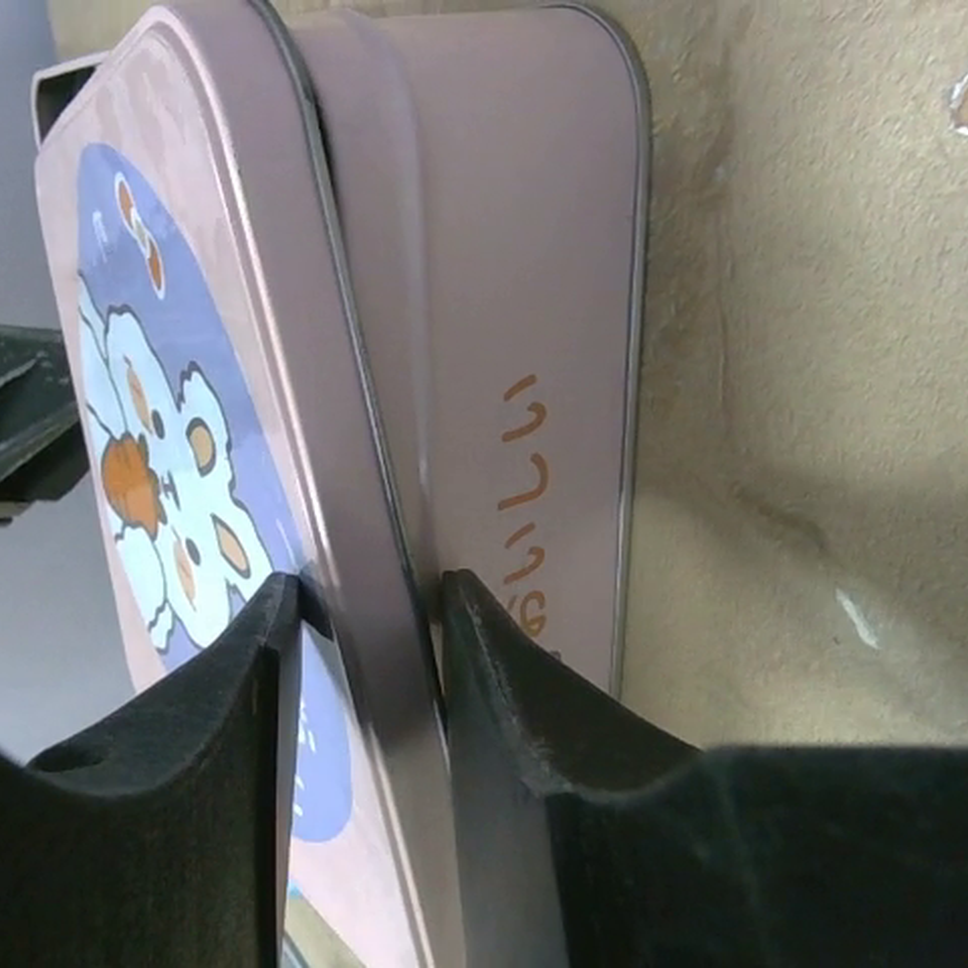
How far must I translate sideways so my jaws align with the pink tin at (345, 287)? 0.004 m left.
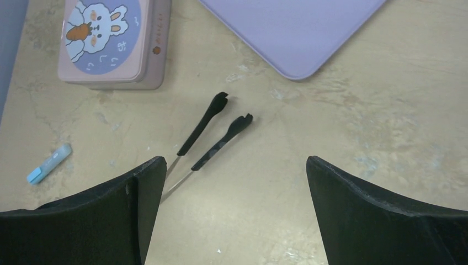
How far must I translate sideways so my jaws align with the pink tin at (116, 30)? 0.201 m left.
